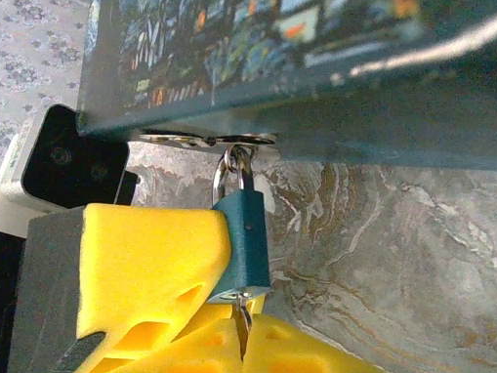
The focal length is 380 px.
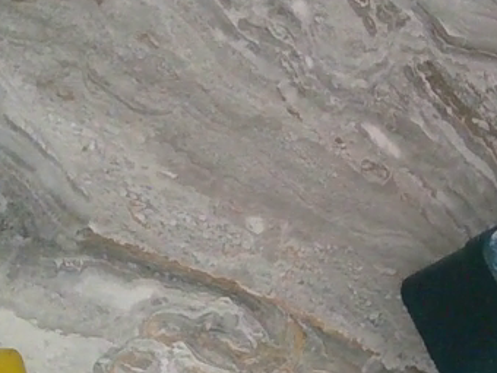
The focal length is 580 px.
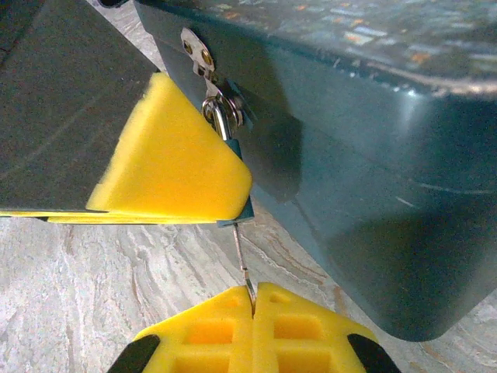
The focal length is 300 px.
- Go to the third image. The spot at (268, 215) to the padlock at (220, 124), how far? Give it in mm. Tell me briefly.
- ~89 mm
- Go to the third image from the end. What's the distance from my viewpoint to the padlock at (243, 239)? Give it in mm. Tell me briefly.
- I'd estimate 91 mm.
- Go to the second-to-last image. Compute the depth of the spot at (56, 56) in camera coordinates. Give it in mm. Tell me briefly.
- The depth is 317 mm.
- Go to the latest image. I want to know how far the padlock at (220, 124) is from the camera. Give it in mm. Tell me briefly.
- 101 mm, roughly.
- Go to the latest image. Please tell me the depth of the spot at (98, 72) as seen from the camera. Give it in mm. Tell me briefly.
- Estimated at 64 mm.
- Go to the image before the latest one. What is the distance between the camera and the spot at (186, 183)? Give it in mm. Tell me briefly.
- Estimated at 311 mm.
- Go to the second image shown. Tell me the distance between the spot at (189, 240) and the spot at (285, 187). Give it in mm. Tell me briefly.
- ~67 mm
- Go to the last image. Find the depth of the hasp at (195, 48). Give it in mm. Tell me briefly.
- It's about 94 mm away.
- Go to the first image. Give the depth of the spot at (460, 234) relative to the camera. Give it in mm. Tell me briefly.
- The camera is 96 mm from the spot at (460, 234).
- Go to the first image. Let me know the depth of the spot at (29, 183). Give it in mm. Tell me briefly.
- 141 mm, roughly.
